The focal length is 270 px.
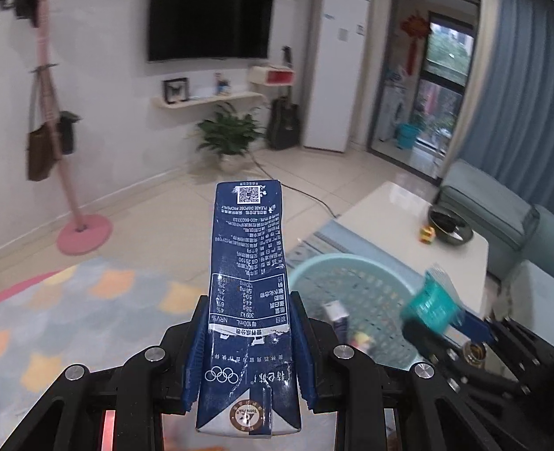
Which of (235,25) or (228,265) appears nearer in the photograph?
(228,265)

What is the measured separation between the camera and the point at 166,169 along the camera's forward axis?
1.810 m

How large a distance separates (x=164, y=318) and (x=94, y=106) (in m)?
1.521

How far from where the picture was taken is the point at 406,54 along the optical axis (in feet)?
10.155

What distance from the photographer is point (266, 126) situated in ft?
7.970

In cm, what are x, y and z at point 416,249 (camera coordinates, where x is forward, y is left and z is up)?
(96.1, -54.7, -8.6)

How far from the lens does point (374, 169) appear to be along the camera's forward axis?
8.412ft

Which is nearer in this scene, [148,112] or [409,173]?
[148,112]

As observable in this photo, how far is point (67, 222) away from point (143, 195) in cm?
56.3

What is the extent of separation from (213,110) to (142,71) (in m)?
0.666

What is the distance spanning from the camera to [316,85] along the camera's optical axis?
2.247m

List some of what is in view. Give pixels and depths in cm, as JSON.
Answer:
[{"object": "basket", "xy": [366, 283], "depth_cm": 51.2}, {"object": "flattened dark blue milk carton", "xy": [247, 278], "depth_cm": 11.6}, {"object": "teal packet", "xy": [434, 305], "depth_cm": 16.5}, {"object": "pink coat stand", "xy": [83, 234], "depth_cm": 126.0}, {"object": "dark bowl", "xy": [449, 225], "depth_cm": 108.0}, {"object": "white coffee table", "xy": [414, 216], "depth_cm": 115.0}]

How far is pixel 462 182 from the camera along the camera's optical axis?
5.163 ft

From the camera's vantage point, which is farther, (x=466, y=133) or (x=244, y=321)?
(x=466, y=133)

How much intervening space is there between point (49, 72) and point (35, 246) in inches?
39.81

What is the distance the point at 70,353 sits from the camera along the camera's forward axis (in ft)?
0.636

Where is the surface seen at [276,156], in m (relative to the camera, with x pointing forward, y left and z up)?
(2.417, -0.002, 0.626)

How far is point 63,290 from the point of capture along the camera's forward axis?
9.70 inches
